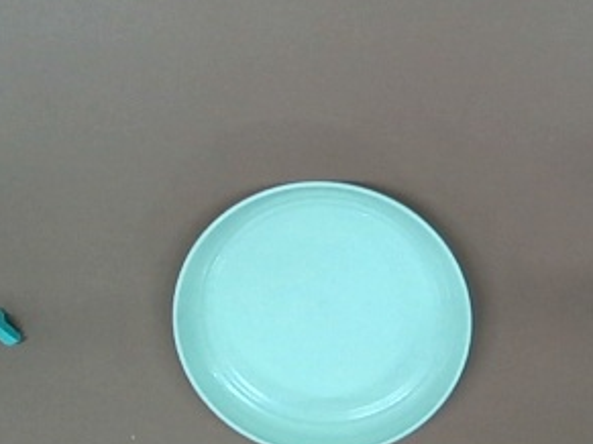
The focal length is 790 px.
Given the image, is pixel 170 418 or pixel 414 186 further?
pixel 170 418

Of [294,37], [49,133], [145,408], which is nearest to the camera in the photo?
[294,37]

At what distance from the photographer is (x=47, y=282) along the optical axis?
56.9 cm

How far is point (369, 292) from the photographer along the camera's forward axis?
0.538 metres

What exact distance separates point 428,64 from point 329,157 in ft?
0.290

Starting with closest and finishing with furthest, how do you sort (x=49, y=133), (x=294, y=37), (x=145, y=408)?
(x=294, y=37) → (x=49, y=133) → (x=145, y=408)

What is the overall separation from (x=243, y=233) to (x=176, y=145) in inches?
2.81

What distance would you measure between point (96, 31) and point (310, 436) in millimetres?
306

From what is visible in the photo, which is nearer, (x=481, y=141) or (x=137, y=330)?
(x=481, y=141)

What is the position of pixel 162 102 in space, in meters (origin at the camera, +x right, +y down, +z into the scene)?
(-0.084, -0.076, 0.525)

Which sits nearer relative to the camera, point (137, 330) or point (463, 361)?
point (463, 361)

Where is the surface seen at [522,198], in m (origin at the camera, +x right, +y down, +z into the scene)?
(0.150, -0.016, 0.510)

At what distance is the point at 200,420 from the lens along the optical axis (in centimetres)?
58.5

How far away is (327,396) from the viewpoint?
56.2 cm

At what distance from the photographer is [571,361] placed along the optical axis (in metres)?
0.536

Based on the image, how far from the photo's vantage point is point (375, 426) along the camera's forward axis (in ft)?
1.811

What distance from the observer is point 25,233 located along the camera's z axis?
0.561 metres

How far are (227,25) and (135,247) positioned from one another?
6.38 inches

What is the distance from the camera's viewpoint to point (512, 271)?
1.720ft

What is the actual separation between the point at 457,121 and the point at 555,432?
0.240m

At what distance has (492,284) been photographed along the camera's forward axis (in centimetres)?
52.8

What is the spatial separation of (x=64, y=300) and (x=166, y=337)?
74 millimetres

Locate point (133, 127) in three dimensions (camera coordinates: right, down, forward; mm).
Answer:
(-104, -61, 531)
